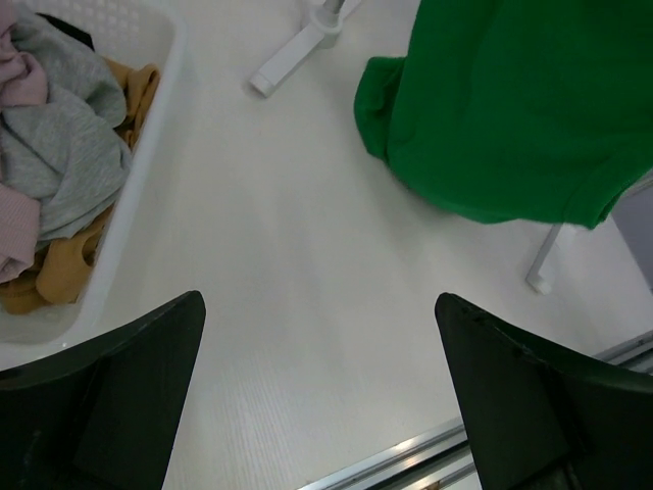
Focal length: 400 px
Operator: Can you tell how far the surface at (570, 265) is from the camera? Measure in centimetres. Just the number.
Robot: 63.5
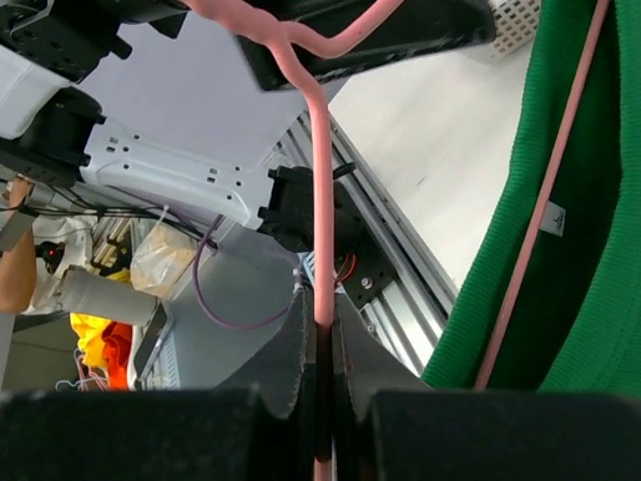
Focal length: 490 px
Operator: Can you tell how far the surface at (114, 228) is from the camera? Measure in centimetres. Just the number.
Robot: 136.4
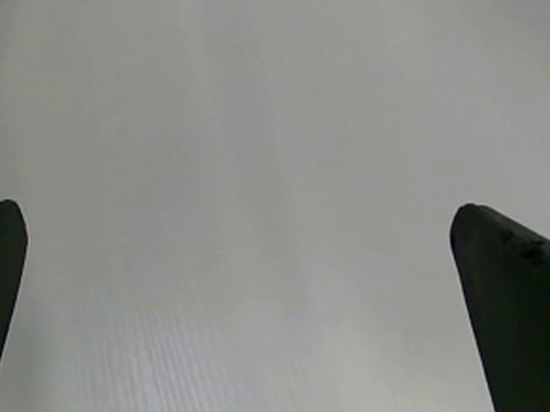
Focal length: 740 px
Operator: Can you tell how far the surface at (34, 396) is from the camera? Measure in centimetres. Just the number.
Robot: 36.3
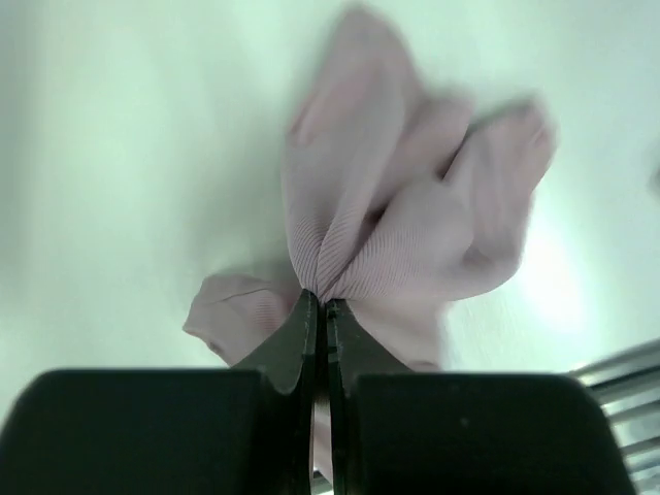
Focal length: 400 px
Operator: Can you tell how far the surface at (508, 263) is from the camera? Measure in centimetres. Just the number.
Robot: 30.2
